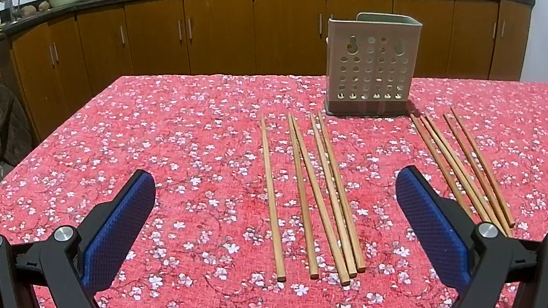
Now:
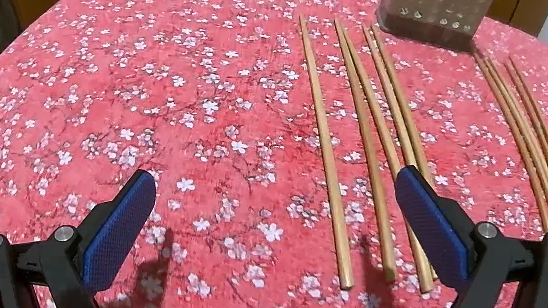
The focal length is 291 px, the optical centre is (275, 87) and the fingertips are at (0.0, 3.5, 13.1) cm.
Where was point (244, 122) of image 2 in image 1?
[217, 188]
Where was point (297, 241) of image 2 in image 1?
[249, 253]
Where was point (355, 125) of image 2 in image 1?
[294, 184]
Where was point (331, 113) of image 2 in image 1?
[277, 178]
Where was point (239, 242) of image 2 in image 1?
[212, 254]
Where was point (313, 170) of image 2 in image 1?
[261, 213]
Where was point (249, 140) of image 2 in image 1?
[220, 198]
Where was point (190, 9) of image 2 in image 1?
[180, 117]
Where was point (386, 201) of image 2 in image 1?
[312, 229]
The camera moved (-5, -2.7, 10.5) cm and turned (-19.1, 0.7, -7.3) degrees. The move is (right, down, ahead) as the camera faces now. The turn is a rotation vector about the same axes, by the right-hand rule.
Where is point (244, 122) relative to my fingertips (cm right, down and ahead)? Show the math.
Match in image 1: (217, 188)
Lens distortion: too large to triangulate
Depth by eye ≈ 20.3 cm
Right of the camera = (x − centre x) × depth ÷ focal length = (244 − 275) × 20.3 ÷ 291 = -2.2 cm
Down from the camera = (y − centre y) × depth ÷ focal length = (122 − 87) × 20.3 ÷ 291 = 2.4 cm
From the fingertips = (right, down, depth) − fingertips = (-2.2, 2.4, 20.3) − (0.0, 3.5, 13.1) = (-2.2, -1.1, 7.2) cm
Between the fingers? no
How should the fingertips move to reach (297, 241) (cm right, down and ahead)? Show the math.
Match in image 1: (249, 253)
Lens distortion: too large to triangulate
Depth by eye ≈ 14.4 cm
Right of the camera ≈ 1.2 cm
Down from the camera ≈ 8.5 cm
From the fingertips = (right, down, depth) − fingertips = (1.2, 8.5, 14.4) − (0.0, 3.5, 13.1) = (1.2, 5.0, 1.3) cm
Between the fingers? no
